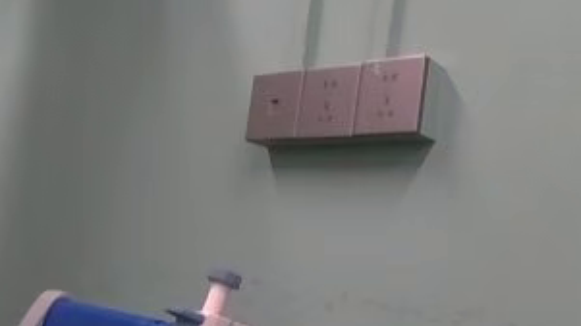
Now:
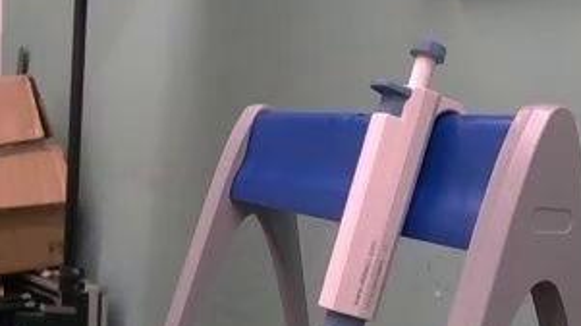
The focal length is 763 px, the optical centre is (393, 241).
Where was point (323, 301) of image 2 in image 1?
out of view
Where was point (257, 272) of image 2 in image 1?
out of view
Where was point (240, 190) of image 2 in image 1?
out of view
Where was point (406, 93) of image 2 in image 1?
[199, 320]
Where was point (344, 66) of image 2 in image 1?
[157, 227]
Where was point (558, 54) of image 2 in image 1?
[362, 244]
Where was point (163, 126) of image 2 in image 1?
out of view
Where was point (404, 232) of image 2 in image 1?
out of view
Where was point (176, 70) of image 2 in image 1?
out of view
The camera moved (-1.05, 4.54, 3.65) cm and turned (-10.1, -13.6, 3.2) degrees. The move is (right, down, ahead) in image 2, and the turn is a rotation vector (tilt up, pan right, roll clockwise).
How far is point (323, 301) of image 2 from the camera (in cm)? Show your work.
Match in image 1: out of view, so can't triangulate
Depth by eye ≈ 37.6 cm
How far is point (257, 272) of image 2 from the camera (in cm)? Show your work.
Match in image 1: out of view, so can't triangulate
Depth by eye ≈ 127.1 cm
